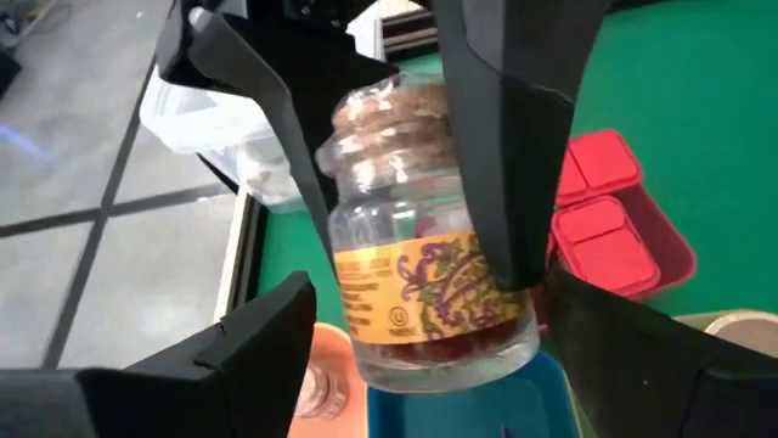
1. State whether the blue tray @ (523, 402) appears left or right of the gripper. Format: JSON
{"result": "right"}
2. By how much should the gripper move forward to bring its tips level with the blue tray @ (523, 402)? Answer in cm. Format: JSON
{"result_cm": 14.3}
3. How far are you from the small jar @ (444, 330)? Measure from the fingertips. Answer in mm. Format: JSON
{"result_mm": 23}
